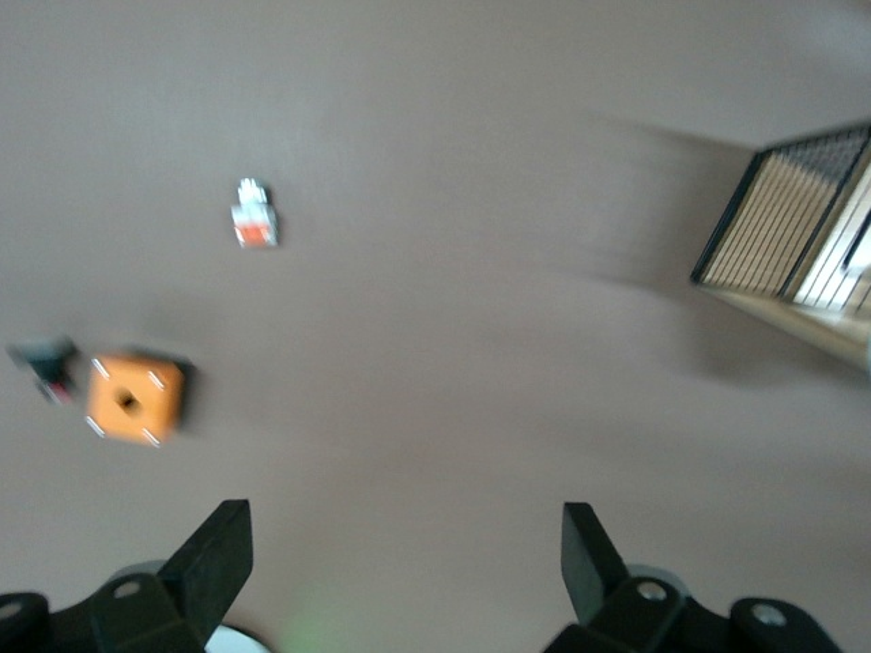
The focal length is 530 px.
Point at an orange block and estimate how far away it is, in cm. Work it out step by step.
Pixel: (134, 402)
Opposite edges: (127, 439), (140, 357)
Apparent size = √((140 − 127)² + (439 − 357)²) = 83 px
Real size ≈ 8.8 cm
Distance = focal length × real size / apparent size = 530 × 8.8 / 83 = 56.2 cm
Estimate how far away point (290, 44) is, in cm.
54.0
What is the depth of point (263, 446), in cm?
62.6
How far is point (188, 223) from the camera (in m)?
0.574
